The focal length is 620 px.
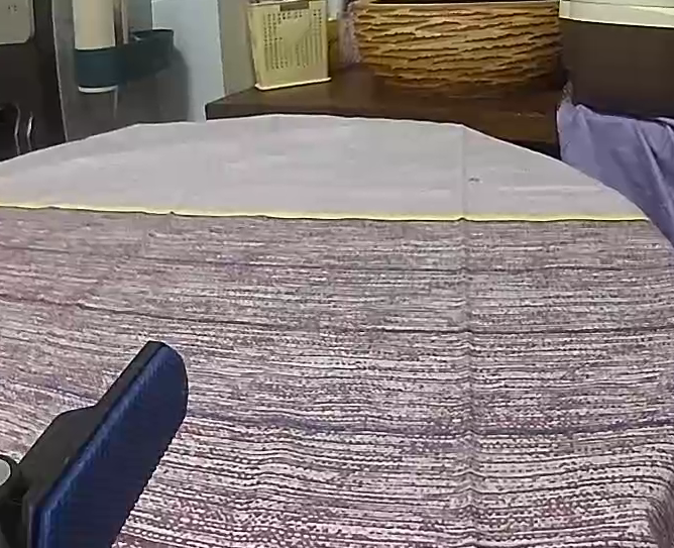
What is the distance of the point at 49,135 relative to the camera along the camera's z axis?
908 mm

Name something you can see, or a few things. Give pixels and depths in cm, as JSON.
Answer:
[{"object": "tabletop", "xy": [252, 297], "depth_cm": 39.7}]

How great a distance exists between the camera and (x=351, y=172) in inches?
23.56

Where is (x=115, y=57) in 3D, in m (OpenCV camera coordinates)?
(-0.355, -0.319, 0.881)

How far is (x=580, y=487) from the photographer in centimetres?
23.0

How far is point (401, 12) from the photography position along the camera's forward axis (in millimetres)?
819

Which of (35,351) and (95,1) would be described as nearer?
(35,351)

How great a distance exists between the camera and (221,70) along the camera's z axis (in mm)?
1030

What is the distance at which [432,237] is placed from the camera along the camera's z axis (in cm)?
45.8

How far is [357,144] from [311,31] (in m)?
0.463

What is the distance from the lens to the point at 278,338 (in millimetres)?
354

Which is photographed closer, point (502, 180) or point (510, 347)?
point (510, 347)

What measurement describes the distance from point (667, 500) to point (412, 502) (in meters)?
0.107

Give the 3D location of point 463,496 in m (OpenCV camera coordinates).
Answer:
(0.048, 0.091, 0.237)

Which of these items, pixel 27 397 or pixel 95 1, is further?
pixel 95 1

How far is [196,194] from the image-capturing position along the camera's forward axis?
22.49 inches

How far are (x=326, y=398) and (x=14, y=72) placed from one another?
0.859 m

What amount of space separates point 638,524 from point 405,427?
4.46 inches
